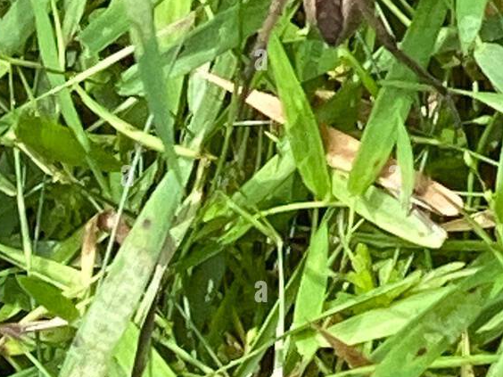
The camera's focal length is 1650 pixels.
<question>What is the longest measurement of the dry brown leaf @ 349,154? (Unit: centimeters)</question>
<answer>About 3.1 cm, I think.</answer>
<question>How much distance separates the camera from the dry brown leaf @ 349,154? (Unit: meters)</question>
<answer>It's about 0.170 m away.</answer>
